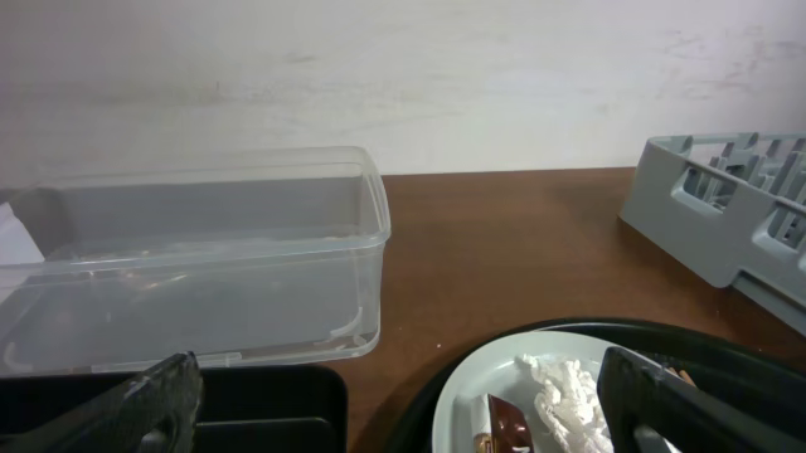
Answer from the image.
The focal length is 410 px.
relative position of the plate at (488,373) wrt fingertips in gripper coords
[cm]
right 5.9, down 14.5, forward 14.1
